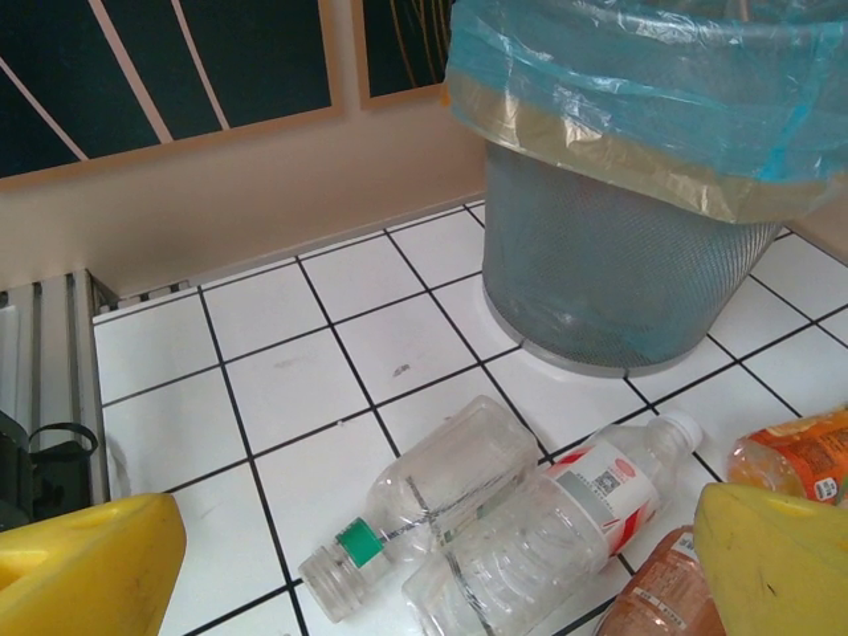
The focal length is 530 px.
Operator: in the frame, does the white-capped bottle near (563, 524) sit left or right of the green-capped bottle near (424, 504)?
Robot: Right
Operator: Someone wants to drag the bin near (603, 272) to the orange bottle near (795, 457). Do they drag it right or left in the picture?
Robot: Right
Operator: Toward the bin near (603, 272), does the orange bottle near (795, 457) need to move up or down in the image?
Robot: Up
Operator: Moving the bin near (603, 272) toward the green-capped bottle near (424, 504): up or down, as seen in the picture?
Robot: Down
